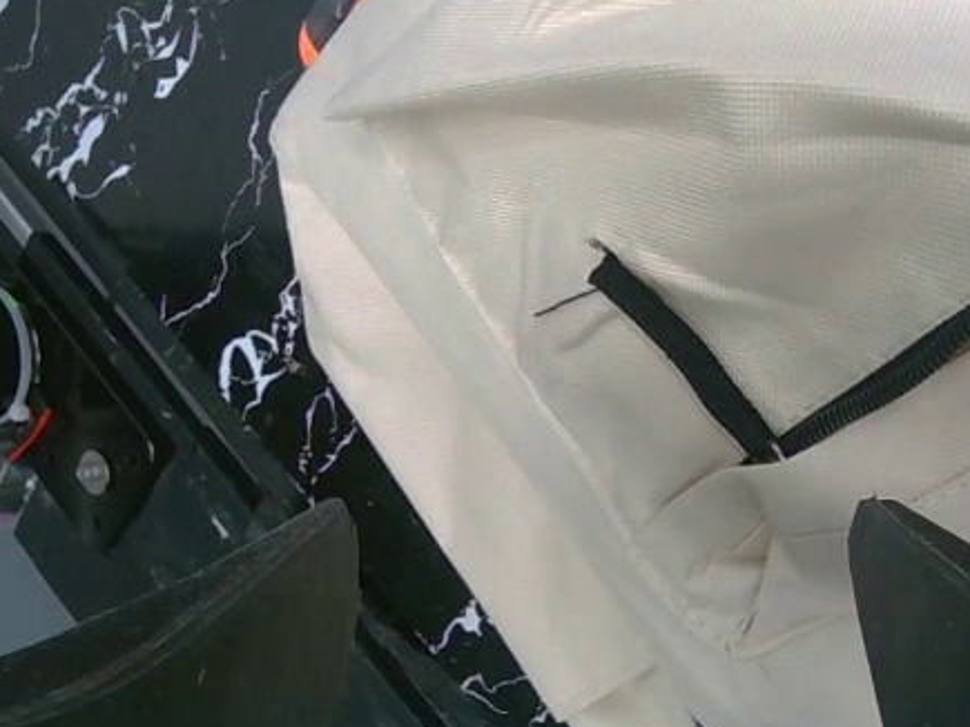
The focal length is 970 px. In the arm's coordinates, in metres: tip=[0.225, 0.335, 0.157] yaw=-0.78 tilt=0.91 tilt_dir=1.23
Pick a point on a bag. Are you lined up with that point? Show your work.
Bag: at (968, 181)
Where the gripper would land if lowered straight down: (706, 461)
Error right in the image ~ 0.055 m
Error up in the image ~ 0.048 m
Image right, in the arm's axes = (cos(yaw), sin(yaw)) = (cos(-0.78), sin(-0.78)) = (0.711, -0.703)
Image up, in the arm's axes = (-sin(yaw), cos(yaw)) = (0.703, 0.711)
Move = error right * image right + error up * image up = 0.055 * (0.711, -0.703) + 0.048 * (0.703, 0.711) = (0.073, -0.005) m
Goal = tip + move = (0.225, 0.335) + (0.073, -0.005) = (0.298, 0.330) m
Length of the move = sqrt(0.073**2 + (-0.005)**2) = 0.073 m
Lined up (within 0.02 m)? 0.073 >= 0.02, so no
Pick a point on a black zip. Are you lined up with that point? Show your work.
Black zip: at (877, 400)
Where the gripper would land if lowered straight down: (706, 461)
Error right in the image ~ 0.038 m
Error up in the image ~ 0.015 m
Image right, in the arm's axes = (cos(yaw), sin(yaw)) = (cos(-0.78), sin(-0.78)) = (0.711, -0.703)
Image up, in the arm's axes = (-sin(yaw), cos(yaw)) = (0.703, 0.711)
Move = error right * image right + error up * image up = 0.038 * (0.711, -0.703) + 0.015 * (0.703, 0.711) = (0.038, -0.016) m
Goal = tip + move = (0.225, 0.335) + (0.038, -0.016) = (0.263, 0.319) m
Length of the move = sqrt(0.038**2 + (-0.016)**2) = 0.041 m
Lined up (within 0.02 m)? 0.041 >= 0.02, so no
